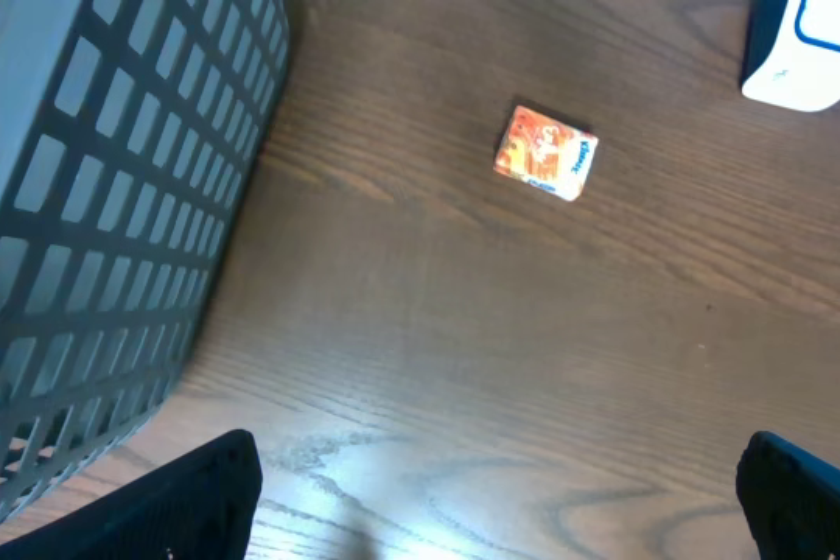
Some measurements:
Q1. how far do I still have to push forward to be even with the orange snack packet
Report lengths in cm.
A1. Approximately 35.0 cm.

Q2. sideways move needed to align with the orange snack packet, in cm?
A2. 4.1 cm to the right.

